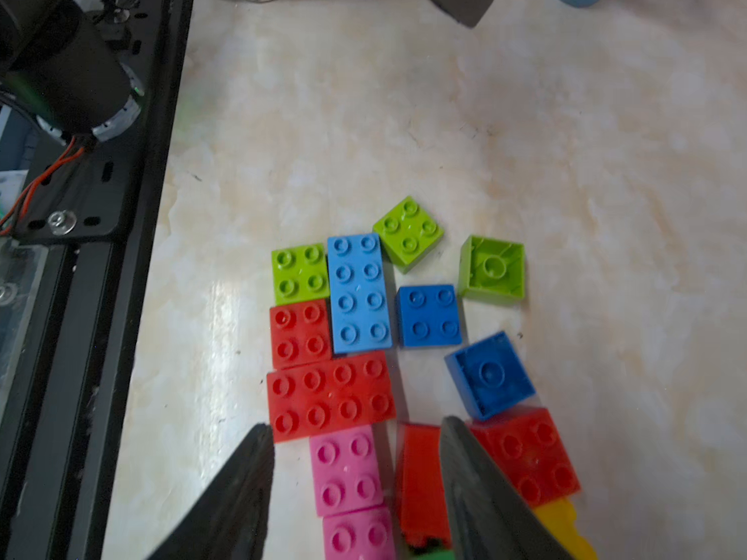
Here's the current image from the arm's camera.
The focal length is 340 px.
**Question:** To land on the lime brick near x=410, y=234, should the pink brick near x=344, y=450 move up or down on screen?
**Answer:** Up.

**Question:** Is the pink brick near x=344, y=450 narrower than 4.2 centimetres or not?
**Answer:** Yes.

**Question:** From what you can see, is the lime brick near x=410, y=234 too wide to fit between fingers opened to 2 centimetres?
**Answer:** Yes.

